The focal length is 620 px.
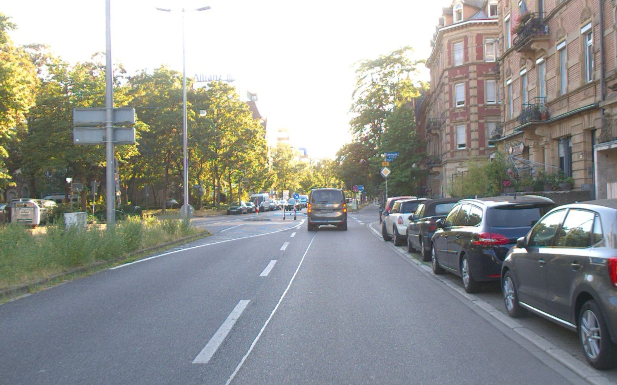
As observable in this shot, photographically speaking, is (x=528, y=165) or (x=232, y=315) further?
(x=528, y=165)

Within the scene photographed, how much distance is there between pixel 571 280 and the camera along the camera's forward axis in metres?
5.96

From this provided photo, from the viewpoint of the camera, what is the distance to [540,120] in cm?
2855

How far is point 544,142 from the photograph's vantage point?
28.5 m

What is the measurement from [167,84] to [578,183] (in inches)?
1885

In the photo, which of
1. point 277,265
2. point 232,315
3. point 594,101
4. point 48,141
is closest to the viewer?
point 232,315

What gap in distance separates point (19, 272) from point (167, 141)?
192 ft

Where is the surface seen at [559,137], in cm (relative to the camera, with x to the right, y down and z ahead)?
(1110, -232, 2735)

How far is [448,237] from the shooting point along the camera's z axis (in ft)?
37.4

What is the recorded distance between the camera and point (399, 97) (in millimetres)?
74213

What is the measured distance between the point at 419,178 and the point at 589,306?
6207cm

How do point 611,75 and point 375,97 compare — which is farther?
point 375,97

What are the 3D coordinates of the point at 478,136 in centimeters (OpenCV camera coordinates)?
(1472, -465, 5365)

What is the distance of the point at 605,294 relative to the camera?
5262 mm

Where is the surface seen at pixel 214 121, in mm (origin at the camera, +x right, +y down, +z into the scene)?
(-10193, -7316, 68085)

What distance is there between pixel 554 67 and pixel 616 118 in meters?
6.81

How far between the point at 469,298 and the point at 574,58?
19.0 metres

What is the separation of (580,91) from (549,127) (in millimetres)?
3527

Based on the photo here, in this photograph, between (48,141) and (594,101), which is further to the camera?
(48,141)

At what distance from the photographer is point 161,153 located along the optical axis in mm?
66026

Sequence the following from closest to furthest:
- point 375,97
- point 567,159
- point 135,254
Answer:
point 135,254
point 567,159
point 375,97

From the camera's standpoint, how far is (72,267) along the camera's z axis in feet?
41.5

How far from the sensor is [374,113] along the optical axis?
2884 inches
